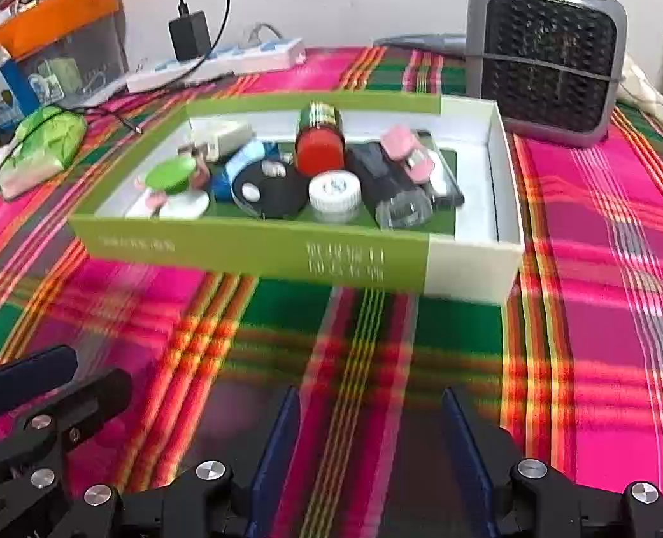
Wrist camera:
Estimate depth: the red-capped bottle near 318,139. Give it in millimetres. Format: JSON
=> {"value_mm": 216}
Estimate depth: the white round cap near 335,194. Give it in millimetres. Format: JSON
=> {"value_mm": 194}
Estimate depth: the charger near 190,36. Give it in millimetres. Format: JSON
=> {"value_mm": 429}
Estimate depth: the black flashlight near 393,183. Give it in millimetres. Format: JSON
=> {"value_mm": 191}
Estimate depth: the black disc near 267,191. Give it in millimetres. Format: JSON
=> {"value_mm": 206}
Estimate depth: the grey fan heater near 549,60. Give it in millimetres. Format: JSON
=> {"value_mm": 210}
